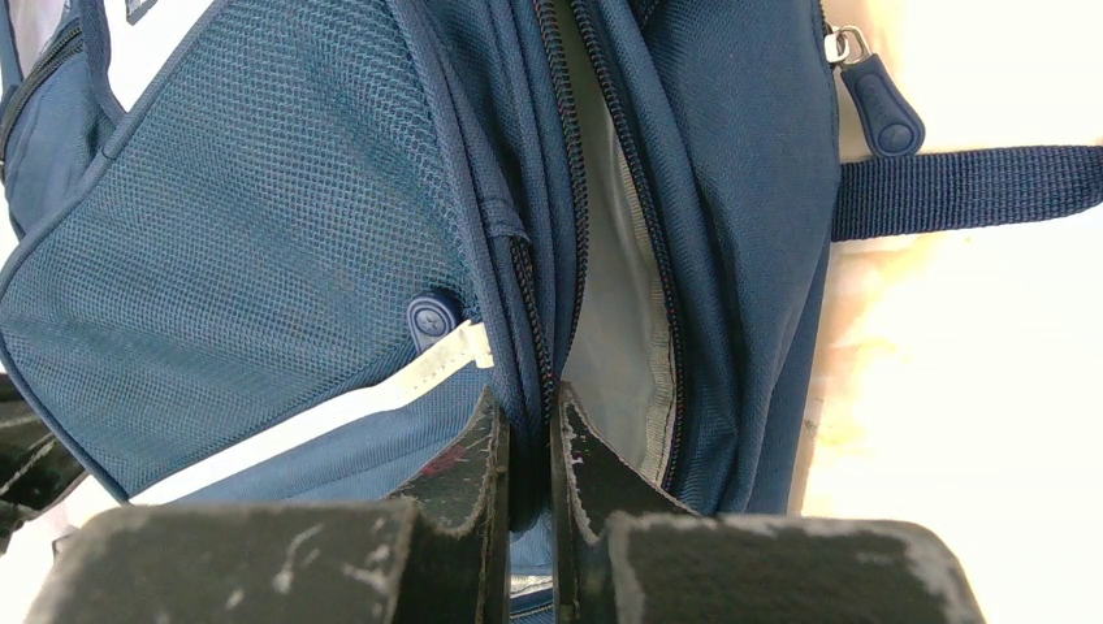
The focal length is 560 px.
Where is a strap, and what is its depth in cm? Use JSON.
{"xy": [1012, 185], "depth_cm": 14.7}
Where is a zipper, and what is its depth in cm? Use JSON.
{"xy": [66, 48], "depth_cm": 20.0}
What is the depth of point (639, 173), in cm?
14.4
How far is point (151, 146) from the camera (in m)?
0.158
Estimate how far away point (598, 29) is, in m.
0.136
